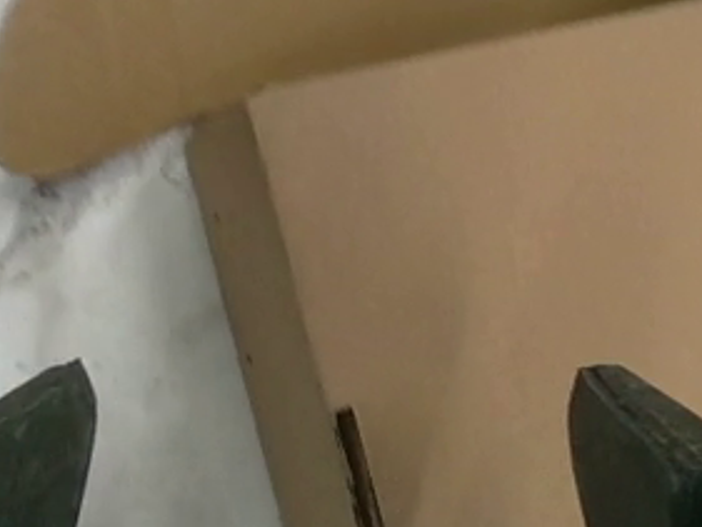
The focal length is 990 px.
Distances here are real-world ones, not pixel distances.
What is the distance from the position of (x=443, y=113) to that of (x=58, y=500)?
9.9cm

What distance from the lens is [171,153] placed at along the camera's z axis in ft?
0.774

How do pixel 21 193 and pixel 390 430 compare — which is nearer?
pixel 390 430

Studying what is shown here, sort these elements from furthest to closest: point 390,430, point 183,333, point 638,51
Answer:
1. point 183,333
2. point 638,51
3. point 390,430

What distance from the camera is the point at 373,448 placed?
0.183 metres

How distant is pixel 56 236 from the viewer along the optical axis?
0.227m

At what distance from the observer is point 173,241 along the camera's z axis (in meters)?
0.236

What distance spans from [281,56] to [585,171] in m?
0.082

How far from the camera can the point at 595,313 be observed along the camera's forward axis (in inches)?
7.88

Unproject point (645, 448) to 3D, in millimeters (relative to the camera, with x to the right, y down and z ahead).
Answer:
(34, 21, 113)

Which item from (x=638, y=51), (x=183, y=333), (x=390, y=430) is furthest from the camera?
(x=183, y=333)

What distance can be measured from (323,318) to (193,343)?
6.7cm

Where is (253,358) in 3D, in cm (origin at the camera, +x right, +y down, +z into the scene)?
(-2.2, 2.2, 22.7)

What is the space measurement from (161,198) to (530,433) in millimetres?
103

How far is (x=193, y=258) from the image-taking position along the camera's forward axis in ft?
0.779

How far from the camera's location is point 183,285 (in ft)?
0.777

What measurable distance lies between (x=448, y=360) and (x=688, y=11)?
94 mm

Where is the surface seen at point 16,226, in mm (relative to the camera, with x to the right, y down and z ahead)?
(-76, -8, 224)

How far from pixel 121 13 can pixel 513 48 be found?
8.3 cm

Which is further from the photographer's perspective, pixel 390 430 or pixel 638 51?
pixel 638 51

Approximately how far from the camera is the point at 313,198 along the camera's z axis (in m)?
0.179

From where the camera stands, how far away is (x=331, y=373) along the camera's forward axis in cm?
18.0
